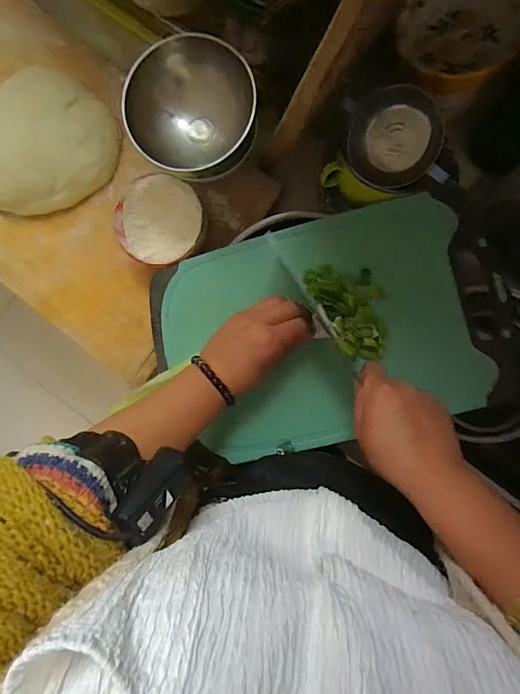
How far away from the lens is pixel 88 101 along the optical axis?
1.733 ft

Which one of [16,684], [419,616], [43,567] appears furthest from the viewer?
[43,567]

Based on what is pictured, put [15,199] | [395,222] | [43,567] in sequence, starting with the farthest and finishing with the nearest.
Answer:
[15,199]
[395,222]
[43,567]

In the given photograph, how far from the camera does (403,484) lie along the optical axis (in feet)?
1.098

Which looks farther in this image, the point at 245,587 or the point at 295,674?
the point at 245,587

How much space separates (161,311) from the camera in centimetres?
49.3

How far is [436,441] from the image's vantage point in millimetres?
331

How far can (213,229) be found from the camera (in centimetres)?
54.0

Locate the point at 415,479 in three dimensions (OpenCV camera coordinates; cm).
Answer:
(13.5, 11.4, 32.9)

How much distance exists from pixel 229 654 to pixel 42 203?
582 millimetres

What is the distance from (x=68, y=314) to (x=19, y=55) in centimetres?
41.3

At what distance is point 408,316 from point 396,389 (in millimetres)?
159

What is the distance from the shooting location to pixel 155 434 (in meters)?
0.353

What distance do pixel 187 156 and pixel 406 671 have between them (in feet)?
1.592

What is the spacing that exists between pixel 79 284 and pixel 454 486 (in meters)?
0.541

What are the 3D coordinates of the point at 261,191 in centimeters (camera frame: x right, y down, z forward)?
(0.3, -21.8, 52.6)

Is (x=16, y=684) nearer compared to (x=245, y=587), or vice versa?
(x=16, y=684)

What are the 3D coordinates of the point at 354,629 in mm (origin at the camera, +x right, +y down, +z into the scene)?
(48, 143, 196)

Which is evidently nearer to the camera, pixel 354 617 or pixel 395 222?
pixel 354 617

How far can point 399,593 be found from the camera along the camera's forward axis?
0.765ft

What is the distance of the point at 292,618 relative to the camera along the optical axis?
0.204m

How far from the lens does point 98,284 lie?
56.9 centimetres

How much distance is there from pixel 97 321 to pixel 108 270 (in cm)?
7.7
